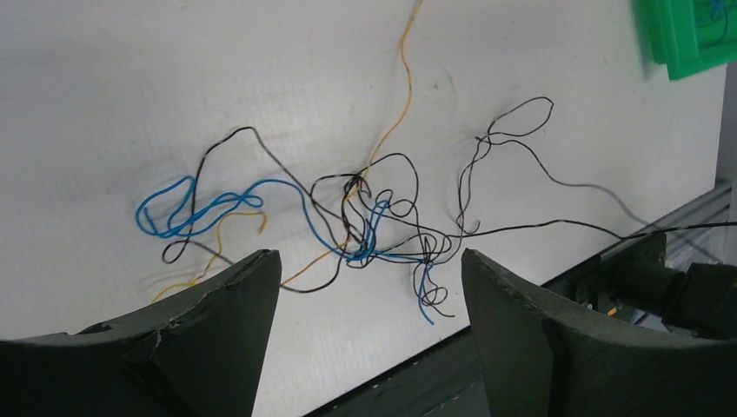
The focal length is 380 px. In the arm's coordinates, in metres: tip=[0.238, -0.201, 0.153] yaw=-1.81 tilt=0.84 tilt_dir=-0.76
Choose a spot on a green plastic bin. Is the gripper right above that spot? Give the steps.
Green plastic bin: at (692, 25)
Going straight down, the gripper lands at: (282, 210)
Offset right in the picture: about 0.409 m
Offset up in the picture: about 0.166 m
Picture right, in the arm's axes = (cos(yaw), sin(yaw)) = (cos(-1.81), sin(-1.81)) = (-0.237, -0.972)
Picture up, in the arm's axes = (-sin(yaw), cos(yaw)) = (0.972, -0.237)
Move = offset right * picture right + offset up * picture up = 0.409 * (-0.237, -0.972) + 0.166 * (0.972, -0.237) = (0.064, -0.437) m
New position = tip + move = (0.238, -0.201) + (0.064, -0.437) = (0.302, -0.638) m
Distance to move = sqrt(0.064^2 + (-0.437)^2) = 0.442 m
Lined up (within 0.02 m)? 0.442 >= 0.02, so no
